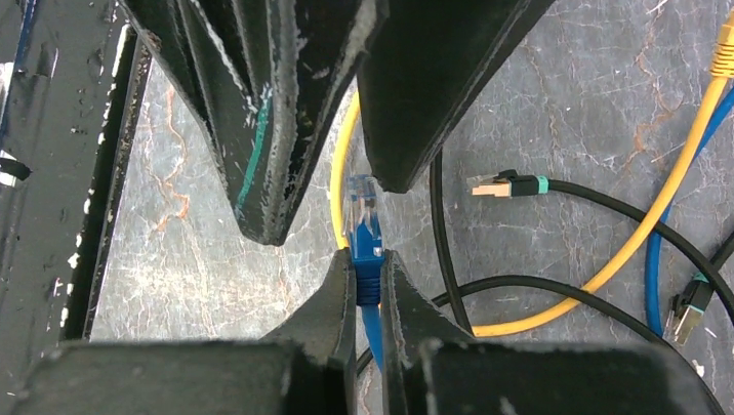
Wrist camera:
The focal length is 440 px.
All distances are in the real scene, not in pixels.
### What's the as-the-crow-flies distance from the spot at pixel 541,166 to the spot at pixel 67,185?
Around 11.1 inches.

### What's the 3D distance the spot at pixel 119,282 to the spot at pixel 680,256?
My estimate is 12.9 inches.

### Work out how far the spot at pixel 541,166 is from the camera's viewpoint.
10.1 inches or so.

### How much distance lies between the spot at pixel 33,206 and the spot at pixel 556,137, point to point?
About 12.3 inches apart.

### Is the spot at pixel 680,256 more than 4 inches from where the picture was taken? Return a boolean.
true

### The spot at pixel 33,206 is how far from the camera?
I'd estimate 10.5 inches.

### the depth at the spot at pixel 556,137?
Looks like 10.1 inches.

